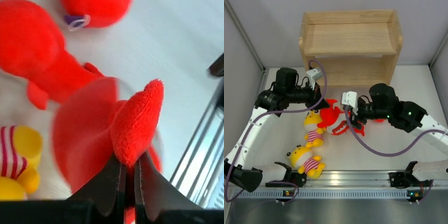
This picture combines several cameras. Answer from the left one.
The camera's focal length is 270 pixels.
(1) From this photo, how wide is the red fin at (x=138, y=118)? Round it.
Solution: 0.02 m
(2) How far away does the red fin at (x=138, y=118) sit from the point where this was shot? Round it.
Solution: 0.12 m
